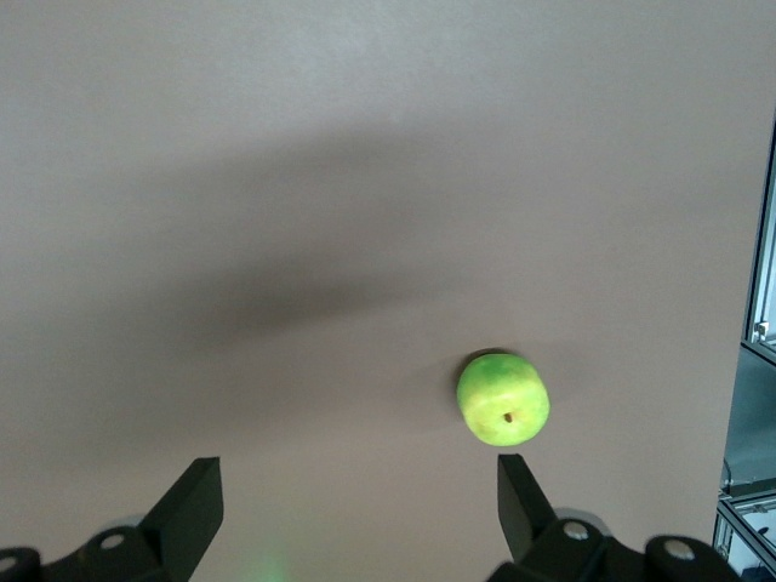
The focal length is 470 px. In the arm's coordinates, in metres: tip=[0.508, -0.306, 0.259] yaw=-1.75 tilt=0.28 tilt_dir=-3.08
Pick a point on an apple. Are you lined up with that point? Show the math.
Apple: at (503, 399)
Spot straight below the gripper: (354, 247)
Error right in the image ~ 0.125 m
Error up in the image ~ -0.125 m
Image right, in the arm's axes = (cos(yaw), sin(yaw)) = (cos(-1.75), sin(-1.75)) = (-0.178, -0.984)
Image up, in the arm's axes = (-sin(yaw), cos(yaw)) = (0.984, -0.178)
Move = error right * image right + error up * image up = 0.125 * (-0.178, -0.984) + (-0.125) * (0.984, -0.178) = (-0.145, -0.101) m
New position = tip + move = (0.508, -0.306) + (-0.145, -0.101) = (0.363, -0.407) m
Distance to move = sqrt((-0.145)**2 + (-0.101)**2) = 0.177 m
Lined up (within 0.02 m)? 0.177 >= 0.02, so no
